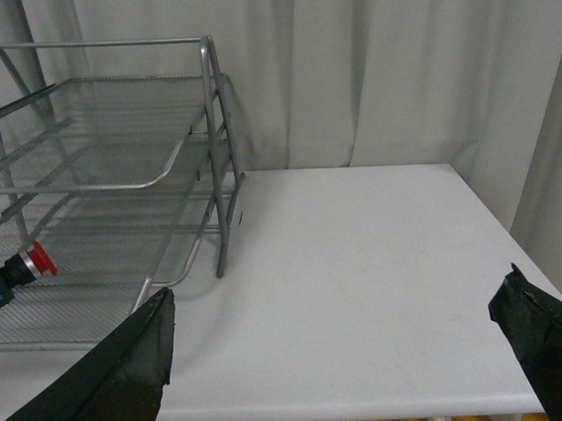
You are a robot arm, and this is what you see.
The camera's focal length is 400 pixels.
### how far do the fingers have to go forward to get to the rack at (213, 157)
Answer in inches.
About 15.1 inches.

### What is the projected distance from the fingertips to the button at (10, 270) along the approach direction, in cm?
19.5 centimeters from the fingertips.

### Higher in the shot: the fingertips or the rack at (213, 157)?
In the shot, the rack at (213, 157) appears higher than the fingertips.

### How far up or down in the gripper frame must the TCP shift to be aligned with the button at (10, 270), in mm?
It's 160 millimeters down.

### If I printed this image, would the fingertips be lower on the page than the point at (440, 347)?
No.

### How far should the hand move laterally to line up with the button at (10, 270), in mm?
My estimate is 257 millimeters to the left.

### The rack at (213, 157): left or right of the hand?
The rack at (213, 157)? left.

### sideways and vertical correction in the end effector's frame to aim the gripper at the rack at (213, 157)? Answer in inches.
Go 4.1 inches to the left and 5.2 inches down.

